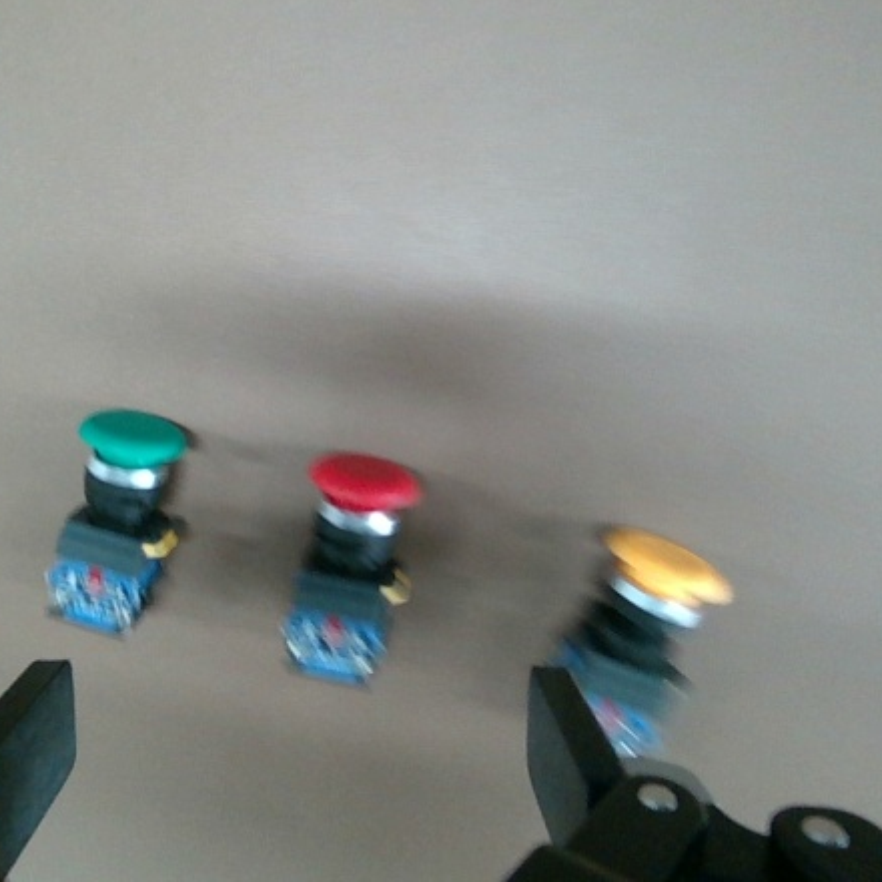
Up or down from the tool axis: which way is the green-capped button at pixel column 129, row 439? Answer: up
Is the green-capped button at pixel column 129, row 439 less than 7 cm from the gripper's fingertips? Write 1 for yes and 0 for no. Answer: 0
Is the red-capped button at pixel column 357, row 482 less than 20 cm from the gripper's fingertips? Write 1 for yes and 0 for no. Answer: 1
